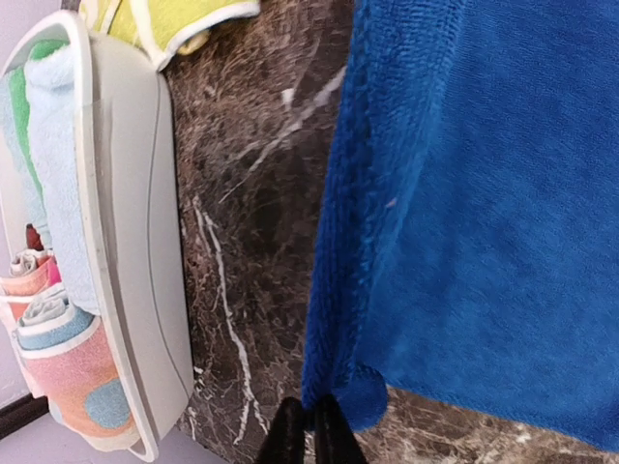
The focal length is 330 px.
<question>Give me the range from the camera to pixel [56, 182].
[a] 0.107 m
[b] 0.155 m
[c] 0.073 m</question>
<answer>[b]</answer>
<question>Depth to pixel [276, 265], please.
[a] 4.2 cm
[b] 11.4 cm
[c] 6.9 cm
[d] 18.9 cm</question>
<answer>[d]</answer>
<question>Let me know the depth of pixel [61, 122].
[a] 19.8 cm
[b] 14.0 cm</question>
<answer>[b]</answer>
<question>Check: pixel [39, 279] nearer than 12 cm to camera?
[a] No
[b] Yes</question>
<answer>[a]</answer>
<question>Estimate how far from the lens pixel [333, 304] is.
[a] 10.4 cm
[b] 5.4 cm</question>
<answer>[a]</answer>
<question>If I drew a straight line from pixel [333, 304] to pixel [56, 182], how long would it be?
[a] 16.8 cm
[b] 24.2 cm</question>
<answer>[a]</answer>
